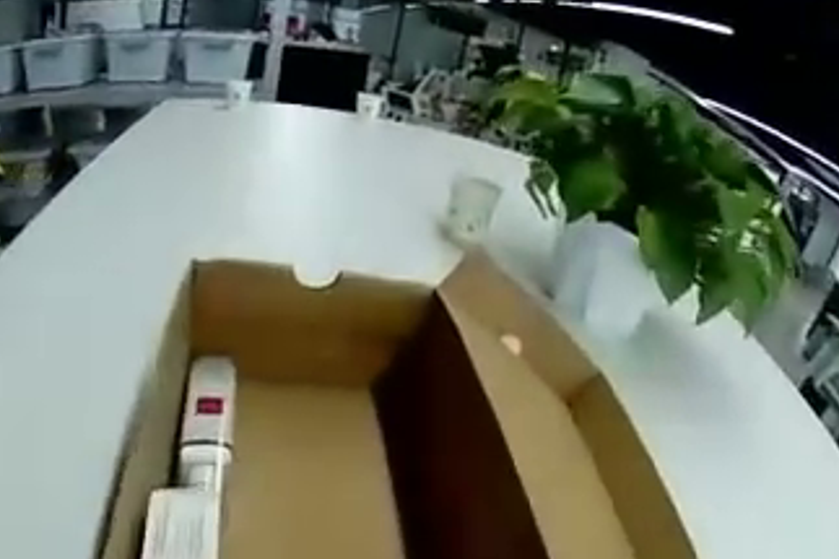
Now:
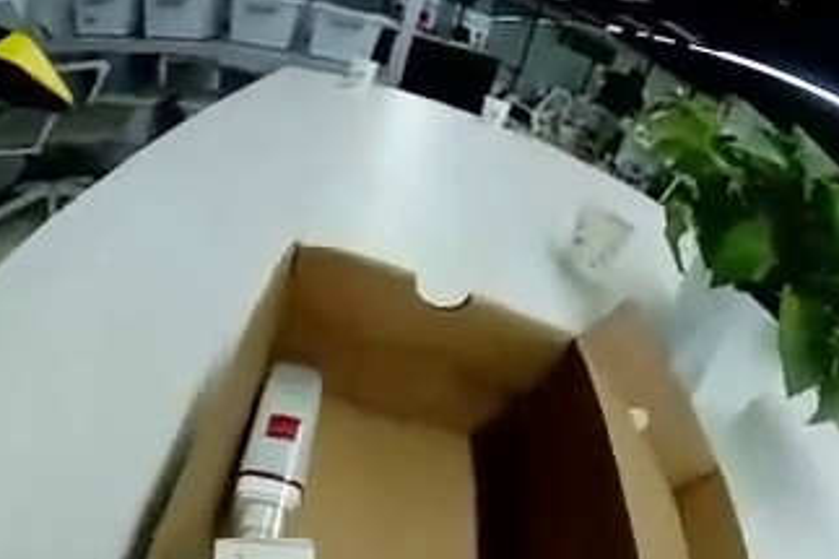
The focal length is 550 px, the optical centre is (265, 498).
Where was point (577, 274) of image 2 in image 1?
[457, 239]
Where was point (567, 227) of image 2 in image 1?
[443, 199]
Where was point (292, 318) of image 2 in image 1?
[201, 320]
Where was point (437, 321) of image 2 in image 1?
[319, 299]
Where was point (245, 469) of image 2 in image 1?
[185, 441]
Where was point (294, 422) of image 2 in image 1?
[218, 400]
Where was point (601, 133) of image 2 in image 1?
[483, 104]
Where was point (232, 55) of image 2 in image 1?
[113, 95]
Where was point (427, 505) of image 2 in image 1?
[341, 450]
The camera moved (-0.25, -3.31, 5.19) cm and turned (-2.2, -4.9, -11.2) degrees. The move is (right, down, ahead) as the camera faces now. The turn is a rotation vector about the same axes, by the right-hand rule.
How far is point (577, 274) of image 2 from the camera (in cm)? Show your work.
Same point in image 1: (457, 239)
Lens distortion: too large to triangulate
Depth ≈ 52.9 cm
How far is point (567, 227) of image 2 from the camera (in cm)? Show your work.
Same point in image 1: (443, 199)
Lens distortion: too large to triangulate
Depth ≈ 64.4 cm
